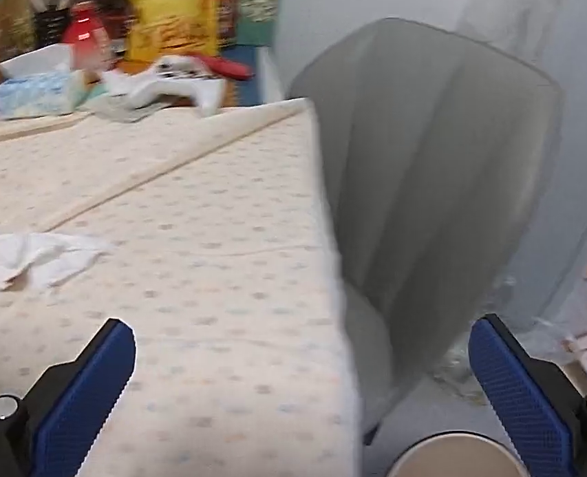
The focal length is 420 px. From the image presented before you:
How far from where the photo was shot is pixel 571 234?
0.922 metres

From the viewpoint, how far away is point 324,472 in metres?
0.239

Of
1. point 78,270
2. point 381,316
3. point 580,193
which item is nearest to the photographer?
point 78,270

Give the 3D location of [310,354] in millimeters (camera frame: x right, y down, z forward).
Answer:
(12, 87, 309)

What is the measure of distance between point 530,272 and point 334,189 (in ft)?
2.383

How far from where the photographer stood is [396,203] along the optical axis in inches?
26.84

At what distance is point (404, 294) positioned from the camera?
2.180 ft

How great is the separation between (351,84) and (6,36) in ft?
2.051

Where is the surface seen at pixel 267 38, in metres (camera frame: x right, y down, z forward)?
(-0.065, -0.478, 0.938)

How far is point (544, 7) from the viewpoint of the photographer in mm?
830

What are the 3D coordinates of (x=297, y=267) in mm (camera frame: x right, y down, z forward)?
(4, 26, 379)

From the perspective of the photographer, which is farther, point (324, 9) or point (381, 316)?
point (324, 9)

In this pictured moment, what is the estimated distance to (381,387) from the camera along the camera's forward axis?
61.4 centimetres

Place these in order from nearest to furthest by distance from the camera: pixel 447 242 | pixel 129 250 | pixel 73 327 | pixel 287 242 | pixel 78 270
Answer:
pixel 73 327, pixel 78 270, pixel 129 250, pixel 287 242, pixel 447 242

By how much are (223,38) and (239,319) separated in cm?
74.6

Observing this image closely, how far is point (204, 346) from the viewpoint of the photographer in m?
0.305

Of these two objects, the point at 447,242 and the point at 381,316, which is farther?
the point at 381,316

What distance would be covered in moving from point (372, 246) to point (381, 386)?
0.248 m

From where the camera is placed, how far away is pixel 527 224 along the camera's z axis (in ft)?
1.478

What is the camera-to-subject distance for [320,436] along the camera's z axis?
25.8 cm

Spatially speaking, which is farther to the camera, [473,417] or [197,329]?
[473,417]

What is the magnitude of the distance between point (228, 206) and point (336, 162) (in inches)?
13.49

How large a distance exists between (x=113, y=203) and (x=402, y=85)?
479 millimetres
